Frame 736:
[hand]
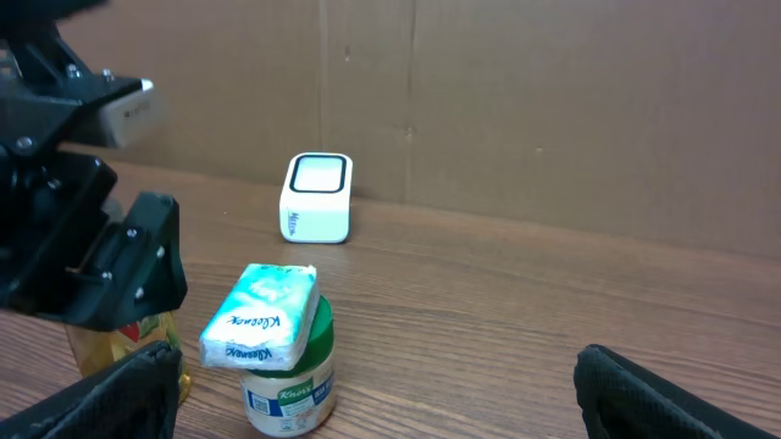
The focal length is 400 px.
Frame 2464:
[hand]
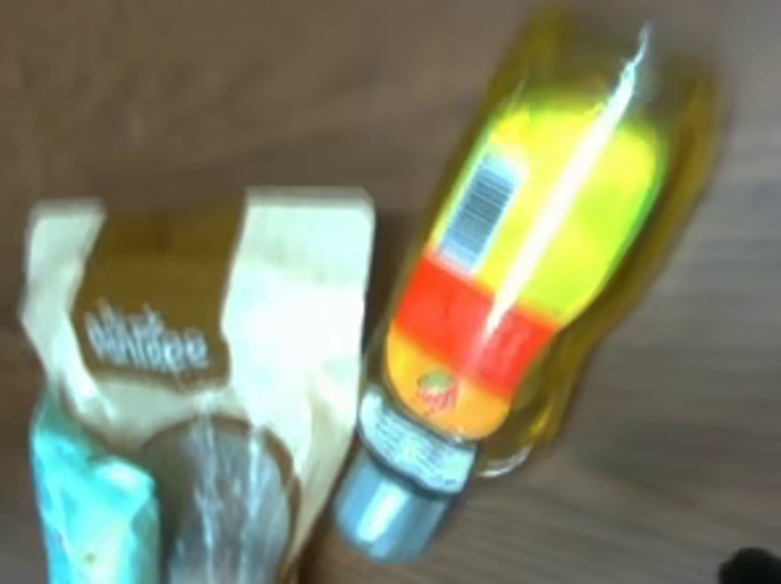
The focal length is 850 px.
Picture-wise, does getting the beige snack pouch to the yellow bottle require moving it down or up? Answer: up
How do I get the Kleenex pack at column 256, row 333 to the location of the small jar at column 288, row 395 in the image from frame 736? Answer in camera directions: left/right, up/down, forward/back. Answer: right: 0.7 cm; down: 5.1 cm; forward: 3.8 cm
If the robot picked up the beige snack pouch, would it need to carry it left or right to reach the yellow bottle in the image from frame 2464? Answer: right
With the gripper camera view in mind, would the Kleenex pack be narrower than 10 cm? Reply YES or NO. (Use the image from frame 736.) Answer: YES
